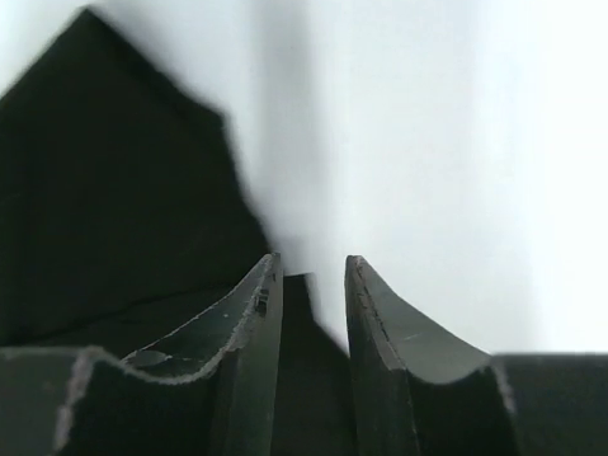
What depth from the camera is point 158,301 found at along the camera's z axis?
0.20 meters

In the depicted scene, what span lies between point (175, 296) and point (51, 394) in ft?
0.55

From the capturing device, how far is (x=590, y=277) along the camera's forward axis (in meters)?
0.21

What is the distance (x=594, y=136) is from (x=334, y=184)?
0.352ft

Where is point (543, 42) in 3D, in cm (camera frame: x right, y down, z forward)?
(9.4, -7.2, 18.7)

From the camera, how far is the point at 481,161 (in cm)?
19.6

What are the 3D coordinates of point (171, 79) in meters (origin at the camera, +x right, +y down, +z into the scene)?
(-0.049, -0.056, 0.185)

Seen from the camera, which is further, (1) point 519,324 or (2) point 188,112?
(1) point 519,324

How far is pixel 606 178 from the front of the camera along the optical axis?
198mm

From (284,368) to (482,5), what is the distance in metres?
0.16

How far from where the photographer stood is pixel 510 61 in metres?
0.19

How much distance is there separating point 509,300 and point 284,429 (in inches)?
4.24

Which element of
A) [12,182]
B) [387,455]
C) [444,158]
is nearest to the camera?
[387,455]

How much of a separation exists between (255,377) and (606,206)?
17.7 cm

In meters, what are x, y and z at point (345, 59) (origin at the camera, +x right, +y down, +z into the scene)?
(0.016, -0.065, 0.187)

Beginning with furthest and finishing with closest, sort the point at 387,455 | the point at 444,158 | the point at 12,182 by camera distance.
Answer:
1. the point at 444,158
2. the point at 12,182
3. the point at 387,455

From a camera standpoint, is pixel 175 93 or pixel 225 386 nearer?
pixel 225 386

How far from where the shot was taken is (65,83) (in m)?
0.17

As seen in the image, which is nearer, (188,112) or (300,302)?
(188,112)

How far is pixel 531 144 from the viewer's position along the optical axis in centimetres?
19.5

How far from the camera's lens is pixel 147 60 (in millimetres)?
171

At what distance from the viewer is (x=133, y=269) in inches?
7.55

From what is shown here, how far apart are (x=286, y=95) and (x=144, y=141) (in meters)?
0.06
